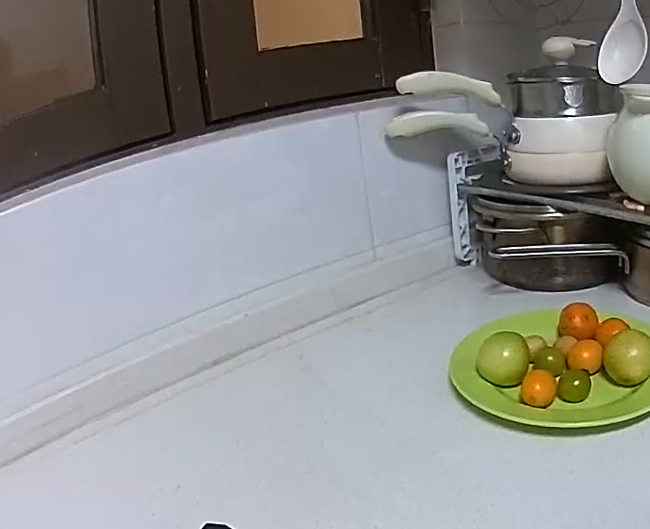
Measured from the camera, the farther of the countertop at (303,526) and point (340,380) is point (340,380).
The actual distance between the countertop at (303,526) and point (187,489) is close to 123 mm.
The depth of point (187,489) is 454 mm.
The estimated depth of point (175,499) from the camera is 445 mm.
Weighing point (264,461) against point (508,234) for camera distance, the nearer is point (264,461).
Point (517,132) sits 685 mm from the camera.
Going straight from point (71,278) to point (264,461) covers 296 mm.
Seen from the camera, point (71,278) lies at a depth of 588 mm.
